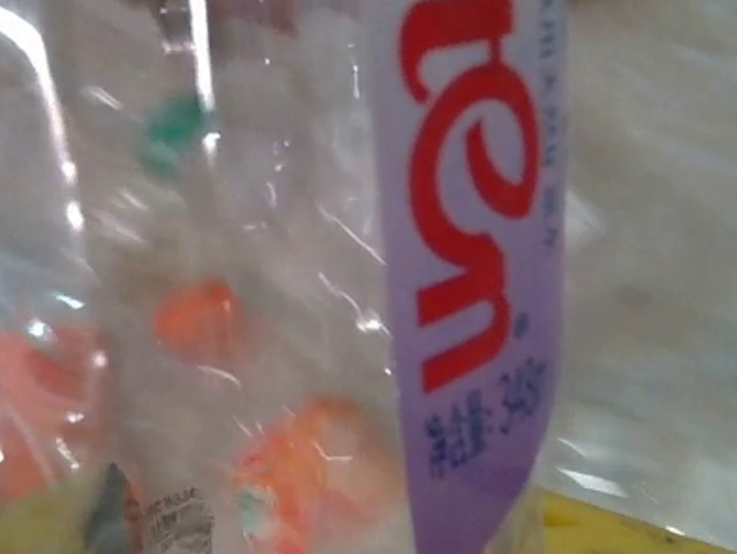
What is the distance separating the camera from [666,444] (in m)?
0.282

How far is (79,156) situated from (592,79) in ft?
0.782

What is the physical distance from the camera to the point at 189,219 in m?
0.316

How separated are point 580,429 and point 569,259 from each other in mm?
69

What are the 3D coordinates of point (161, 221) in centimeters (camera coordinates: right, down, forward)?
(-9.1, -2.4, 31.7)

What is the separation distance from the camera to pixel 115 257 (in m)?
0.315

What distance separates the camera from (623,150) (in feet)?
1.076

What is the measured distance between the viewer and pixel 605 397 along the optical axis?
0.289m

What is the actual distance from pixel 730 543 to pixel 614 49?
8.40 inches

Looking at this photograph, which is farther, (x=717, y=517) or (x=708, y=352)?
(x=708, y=352)

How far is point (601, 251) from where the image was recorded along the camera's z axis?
31.1 centimetres

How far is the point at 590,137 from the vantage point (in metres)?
0.331

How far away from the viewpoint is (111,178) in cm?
32.2

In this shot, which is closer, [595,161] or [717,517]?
[717,517]

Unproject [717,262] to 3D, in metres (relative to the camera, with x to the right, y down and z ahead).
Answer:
(0.140, -0.006, 0.308)

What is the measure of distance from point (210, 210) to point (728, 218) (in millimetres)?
217

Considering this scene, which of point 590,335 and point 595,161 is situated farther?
point 595,161
